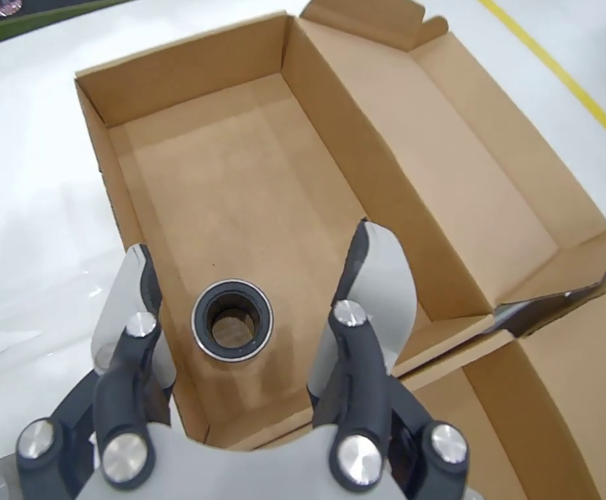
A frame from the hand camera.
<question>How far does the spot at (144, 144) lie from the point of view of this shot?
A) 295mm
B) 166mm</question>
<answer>A</answer>
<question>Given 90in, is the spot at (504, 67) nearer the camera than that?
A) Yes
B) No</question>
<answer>A</answer>
